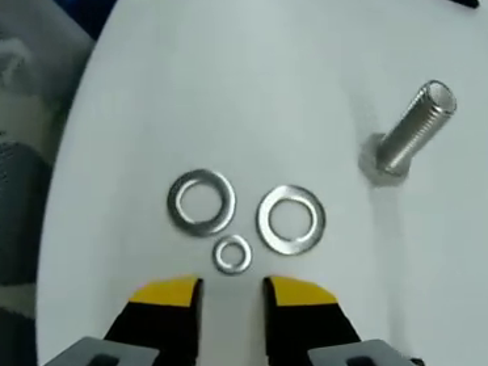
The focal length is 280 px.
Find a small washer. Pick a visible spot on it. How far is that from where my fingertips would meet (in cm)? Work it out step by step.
Where the fingertips would meet: pixel (230, 282), depth ~ 12.5 cm
Small washer: pixel (231, 242), depth ~ 13.2 cm
Ahead = object depth - fingertip depth = 13.2 - 12.5 = 0.7 cm
Right of the fingertips ~ 0.1 cm
Down from the fingertips ~ -1.9 cm
Straight-line distance = sqrt(ahead**2 + right**2 + down**2) = sqrt(0.7**2 + 0.1**2 + (-1.9)**2) = 2.0 cm
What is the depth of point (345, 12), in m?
0.221
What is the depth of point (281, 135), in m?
0.160
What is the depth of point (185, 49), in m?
0.200
